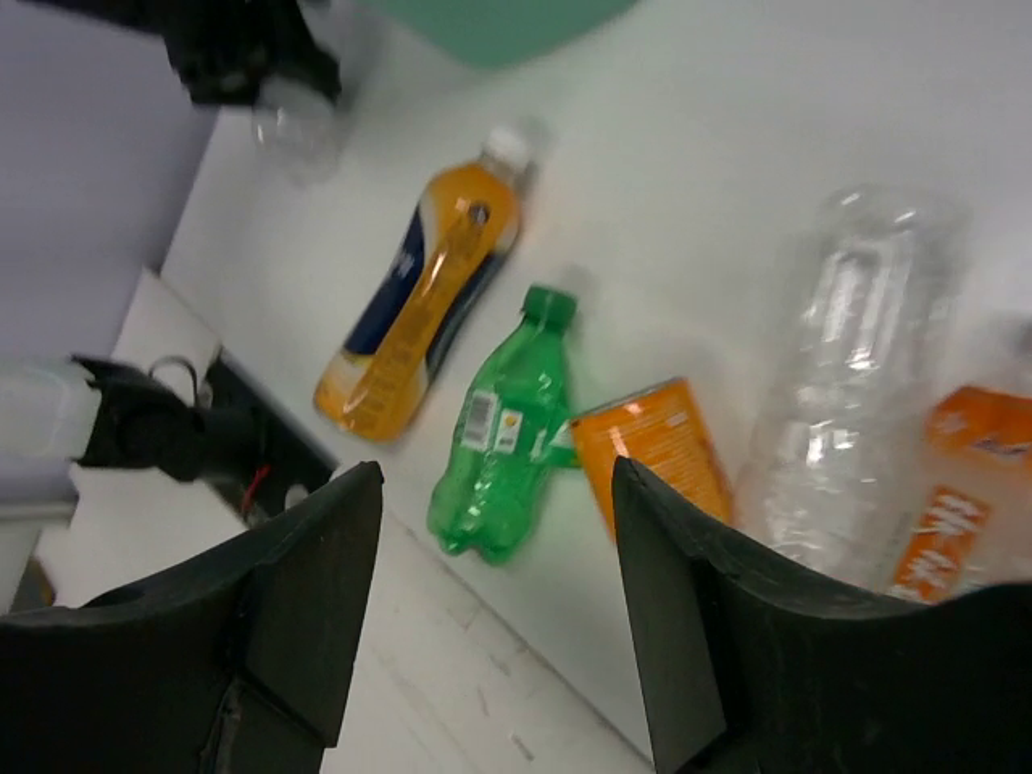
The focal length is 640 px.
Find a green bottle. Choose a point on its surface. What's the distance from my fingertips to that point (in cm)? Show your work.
Where the fingertips would meet: at (496, 474), depth ≈ 14.9 cm
Green bottle: at (510, 439), depth ≈ 34.5 cm
Ahead = object depth - fingertip depth = 34.5 - 14.9 = 19.6 cm
Right of the fingertips ≈ 0.0 cm
Down from the fingertips ≈ 0.6 cm
Total distance = sqrt(ahead^2 + right^2 + down^2) = sqrt(19.6^2 + 0.0^2 + 0.6^2) = 19.6 cm
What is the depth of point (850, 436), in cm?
29.0
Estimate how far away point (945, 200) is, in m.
0.29
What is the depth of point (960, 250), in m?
0.28
